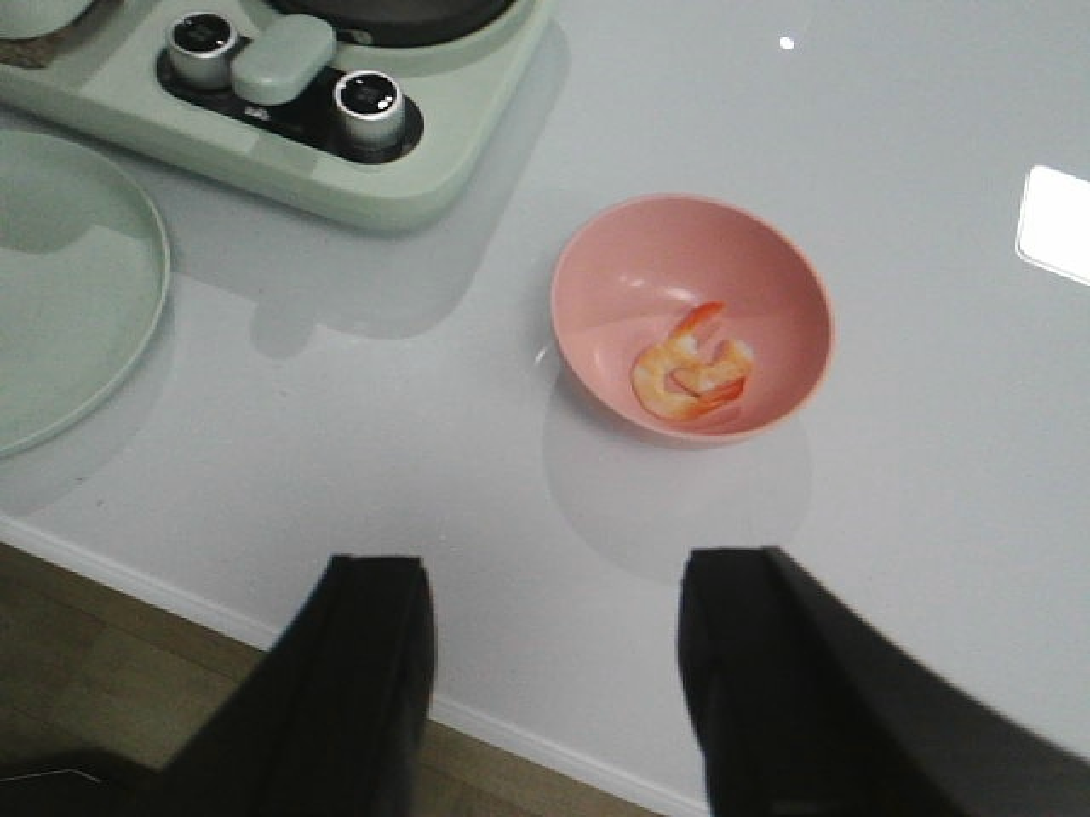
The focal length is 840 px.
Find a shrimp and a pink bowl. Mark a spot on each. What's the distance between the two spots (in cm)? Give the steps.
Shrimp: pixel (712, 382), depth: about 41.6 cm
Pink bowl: pixel (656, 256), depth: about 43.1 cm
Gap in the image plane: about 7.0 cm
Depth gap = 43.1 - 41.6 = 1.5 cm
Total distance = sqrt(gap in the image plane^2 + depth gap^2) = sqrt(7.0^2 + 1.5^2) = 7.2 cm
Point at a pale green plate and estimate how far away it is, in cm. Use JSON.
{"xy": [86, 254], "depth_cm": 41.8}
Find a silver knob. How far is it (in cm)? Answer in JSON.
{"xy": [201, 38], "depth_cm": 39.5}
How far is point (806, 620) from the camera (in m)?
0.095
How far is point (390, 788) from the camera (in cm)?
8.4
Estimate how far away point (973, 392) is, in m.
0.453
